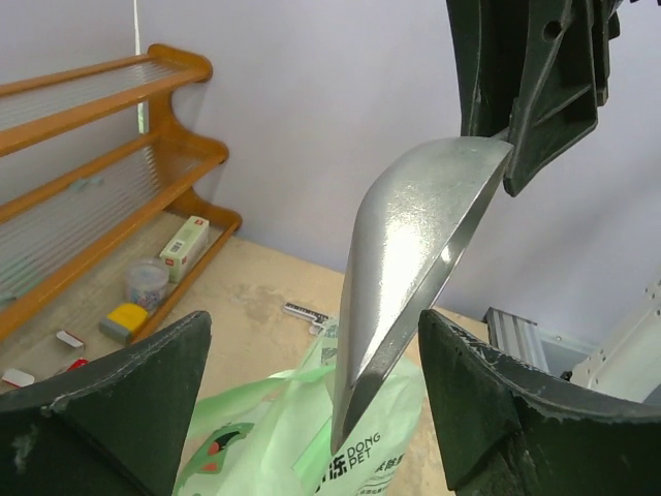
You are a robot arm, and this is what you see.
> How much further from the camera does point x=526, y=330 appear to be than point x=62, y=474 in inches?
28.0 inches.
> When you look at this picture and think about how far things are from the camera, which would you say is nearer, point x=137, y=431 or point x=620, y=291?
Point x=137, y=431.
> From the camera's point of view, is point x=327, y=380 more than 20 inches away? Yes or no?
No.
